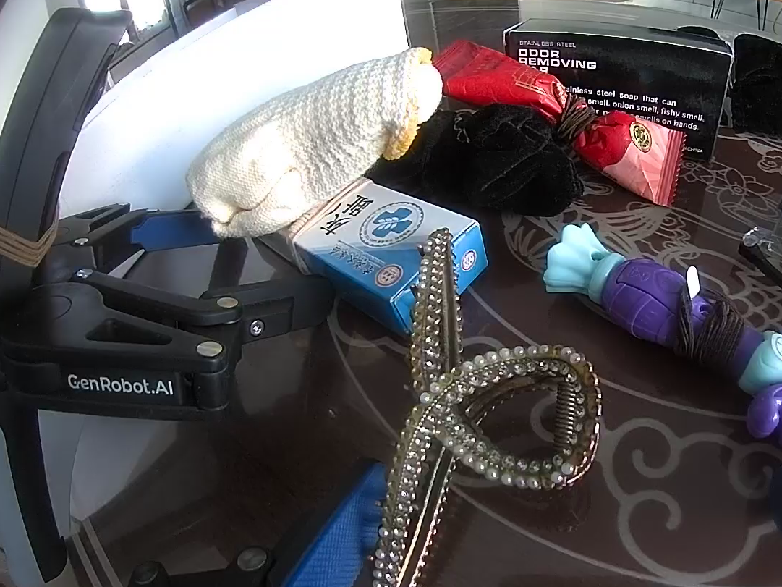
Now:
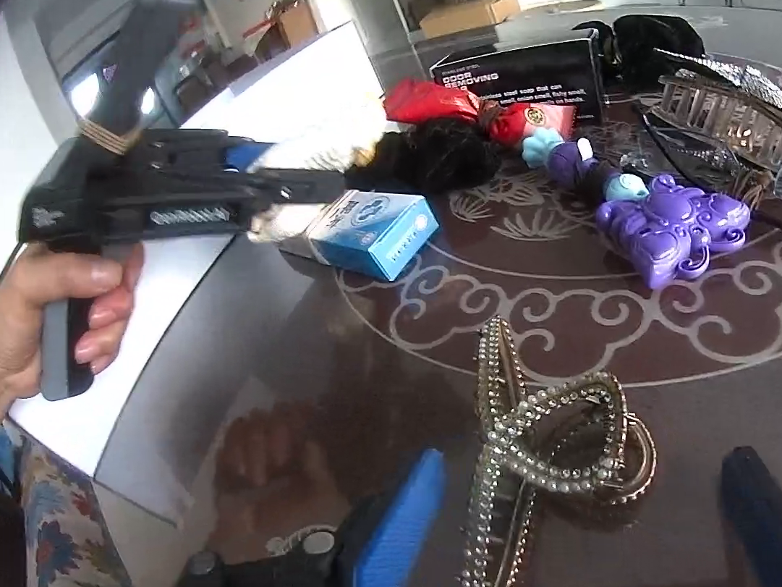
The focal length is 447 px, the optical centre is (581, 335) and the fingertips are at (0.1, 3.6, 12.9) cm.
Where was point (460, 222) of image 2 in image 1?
[519, 267]
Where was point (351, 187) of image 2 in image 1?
[364, 177]
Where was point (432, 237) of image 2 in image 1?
[477, 281]
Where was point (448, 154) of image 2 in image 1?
[519, 163]
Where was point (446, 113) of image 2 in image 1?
[521, 102]
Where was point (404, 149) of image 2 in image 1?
[448, 137]
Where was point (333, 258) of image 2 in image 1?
[321, 272]
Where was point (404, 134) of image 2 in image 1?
[453, 117]
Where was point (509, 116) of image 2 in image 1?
[607, 128]
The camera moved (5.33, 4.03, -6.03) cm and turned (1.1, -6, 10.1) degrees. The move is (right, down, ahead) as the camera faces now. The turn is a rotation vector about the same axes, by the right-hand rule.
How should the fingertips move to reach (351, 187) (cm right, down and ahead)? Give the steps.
In image 1: (364, 177)
Lens distortion: too large to triangulate
Depth ≈ 22.8 cm
Right of the camera ≈ -13.6 cm
Down from the camera ≈ -8.7 cm
From the fingertips = (right, down, depth) − fingertips = (-13.6, -8.7, 22.8) − (0.1, 3.6, 12.9) = (-13.7, -12.3, 9.9) cm
Between the fingers? no
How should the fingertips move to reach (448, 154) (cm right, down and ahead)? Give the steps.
In image 1: (519, 163)
Lens distortion: too large to triangulate
Depth ≈ 21.2 cm
Right of the camera ≈ -6.9 cm
Down from the camera ≈ -9.5 cm
From the fingertips = (right, down, depth) − fingertips = (-6.9, -9.5, 21.2) − (0.1, 3.6, 12.9) = (-7.0, -13.1, 8.3) cm
Between the fingers? no
